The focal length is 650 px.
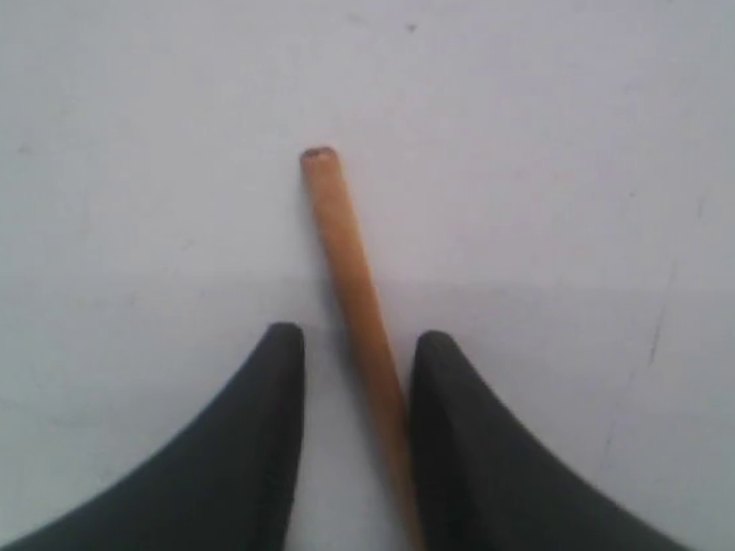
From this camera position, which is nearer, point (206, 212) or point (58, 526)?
point (58, 526)

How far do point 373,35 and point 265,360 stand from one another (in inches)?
2.39

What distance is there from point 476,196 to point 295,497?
0.236 ft

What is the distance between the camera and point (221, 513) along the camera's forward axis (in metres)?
0.080

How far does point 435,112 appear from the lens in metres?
0.118

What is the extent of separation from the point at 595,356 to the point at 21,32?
4.80 inches

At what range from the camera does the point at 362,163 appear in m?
0.119

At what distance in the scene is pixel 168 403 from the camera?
130 mm

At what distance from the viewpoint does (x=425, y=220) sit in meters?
0.123

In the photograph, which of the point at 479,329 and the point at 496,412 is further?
the point at 479,329

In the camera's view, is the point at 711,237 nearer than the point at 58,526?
No

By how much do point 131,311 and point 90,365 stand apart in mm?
14

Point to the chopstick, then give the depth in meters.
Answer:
[347,259], 0.121 meters

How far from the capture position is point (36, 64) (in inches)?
4.34

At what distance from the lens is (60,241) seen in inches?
4.70

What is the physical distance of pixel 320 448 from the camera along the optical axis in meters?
0.135

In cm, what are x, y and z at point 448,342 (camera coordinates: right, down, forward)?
(1.6, 1.3, 12.7)

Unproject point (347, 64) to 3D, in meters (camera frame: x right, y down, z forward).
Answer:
(-0.004, -0.038, 0.114)
